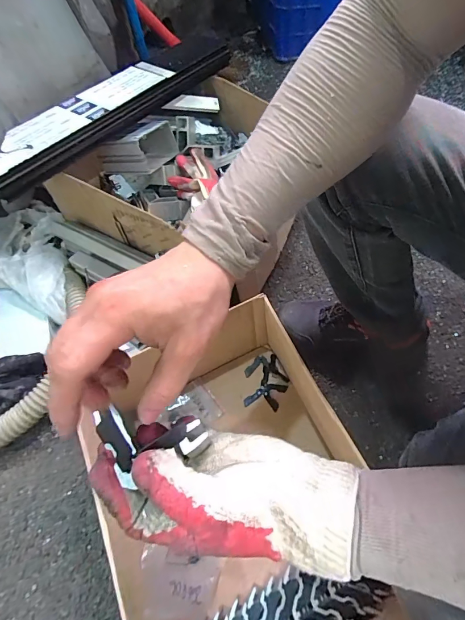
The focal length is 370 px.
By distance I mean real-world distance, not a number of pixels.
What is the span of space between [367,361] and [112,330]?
0.59m

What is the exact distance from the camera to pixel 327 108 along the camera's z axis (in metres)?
0.25

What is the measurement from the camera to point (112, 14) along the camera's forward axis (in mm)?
874

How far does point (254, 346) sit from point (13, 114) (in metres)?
0.64

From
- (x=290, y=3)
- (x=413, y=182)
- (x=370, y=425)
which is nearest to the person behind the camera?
(x=413, y=182)

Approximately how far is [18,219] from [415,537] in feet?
3.26

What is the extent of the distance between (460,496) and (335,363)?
46.5 centimetres

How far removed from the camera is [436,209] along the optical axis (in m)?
0.34

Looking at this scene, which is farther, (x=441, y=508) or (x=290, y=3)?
(x=290, y=3)

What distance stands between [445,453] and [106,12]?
1140mm

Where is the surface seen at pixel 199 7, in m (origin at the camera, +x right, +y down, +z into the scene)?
(-0.126, -1.164, 1.283)

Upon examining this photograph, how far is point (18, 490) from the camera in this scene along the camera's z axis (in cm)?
67.5

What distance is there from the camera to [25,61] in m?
0.68

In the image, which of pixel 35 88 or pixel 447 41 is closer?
pixel 447 41

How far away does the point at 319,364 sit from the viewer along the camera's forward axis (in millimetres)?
707

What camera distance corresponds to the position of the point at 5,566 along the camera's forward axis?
2.059 feet

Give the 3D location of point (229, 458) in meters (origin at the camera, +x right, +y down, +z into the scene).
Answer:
(0.000, 0.112, 0.306)

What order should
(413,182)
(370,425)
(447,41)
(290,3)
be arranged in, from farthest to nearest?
(290,3) > (370,425) > (413,182) > (447,41)

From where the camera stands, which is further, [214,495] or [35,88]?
[35,88]

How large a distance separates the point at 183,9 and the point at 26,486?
4.773 feet

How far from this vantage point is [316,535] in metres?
0.25

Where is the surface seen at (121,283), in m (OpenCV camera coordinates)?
(-0.071, -0.019, 0.247)

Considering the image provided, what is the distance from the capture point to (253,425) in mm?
657
